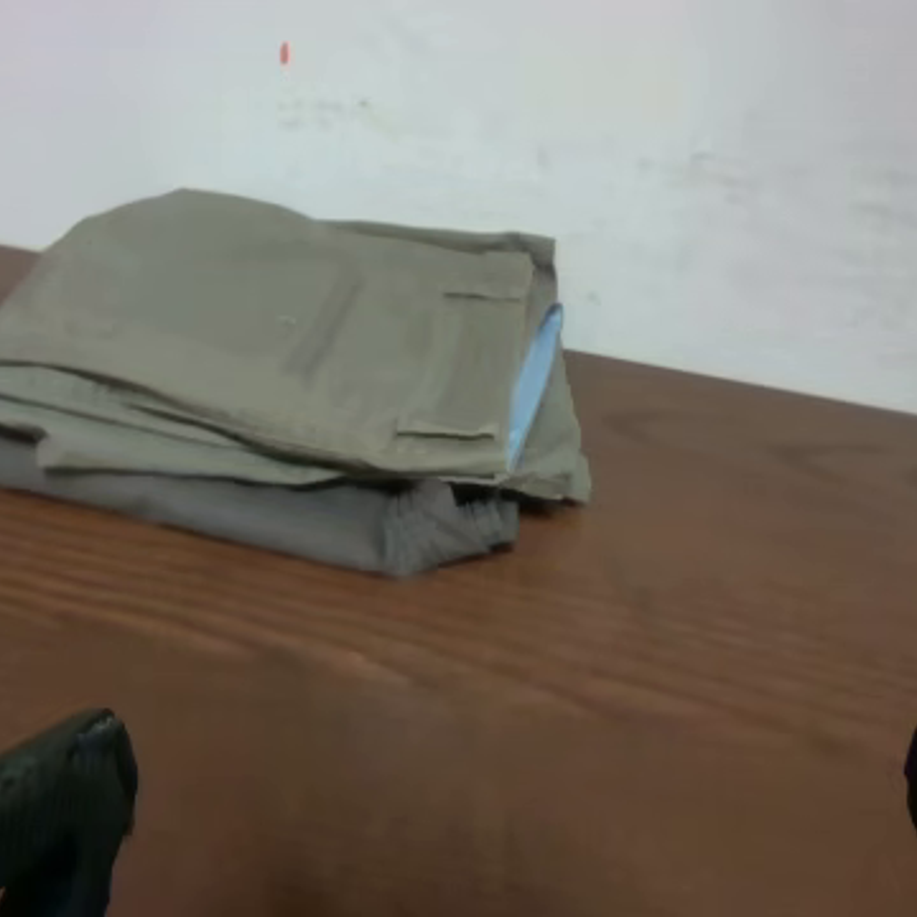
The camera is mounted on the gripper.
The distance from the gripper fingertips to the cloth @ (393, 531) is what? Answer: It's 0.282m.
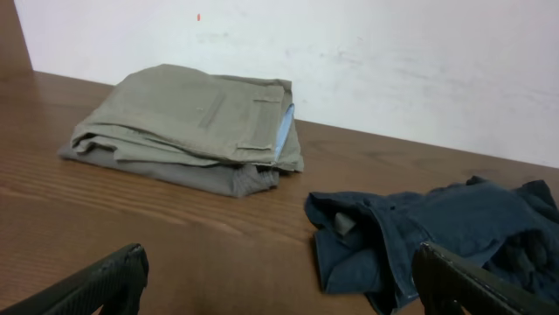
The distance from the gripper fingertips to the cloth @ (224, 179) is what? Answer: It's 0.286m.
